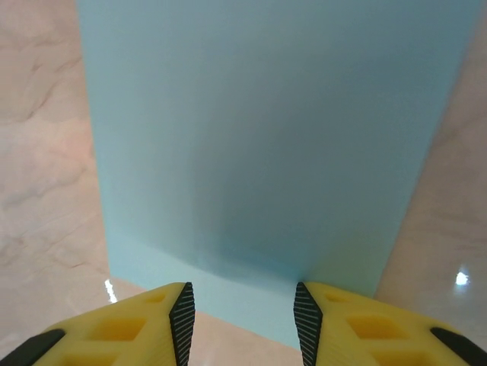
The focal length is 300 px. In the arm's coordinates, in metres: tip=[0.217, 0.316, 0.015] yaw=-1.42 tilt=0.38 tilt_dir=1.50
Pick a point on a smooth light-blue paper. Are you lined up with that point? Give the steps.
Smooth light-blue paper: pixel (264, 127)
Spot straight below the gripper: (252, 283)
Offset right in the image ≈ 0.004 m
Offset up in the image ≈ 0.052 m
Image right, in the arm's axes = (cos(yaw), sin(yaw)) = (cos(-1.42), sin(-1.42)) = (0.150, -0.989)
Image up, in the arm's axes = (-sin(yaw), cos(yaw)) = (0.989, 0.150)
Move = offset right * image right + offset up * image up = 0.004 * (0.150, -0.989) + 0.052 * (0.989, 0.150) = (0.052, 0.004) m
New position = tip + move = (0.217, 0.316) + (0.052, 0.004) = (0.269, 0.320) m
Length of the move = sqrt(0.052^2 + 0.004^2) = 0.052 m
Lined up (within 0.02 m)? 0.052 >= 0.02, so no
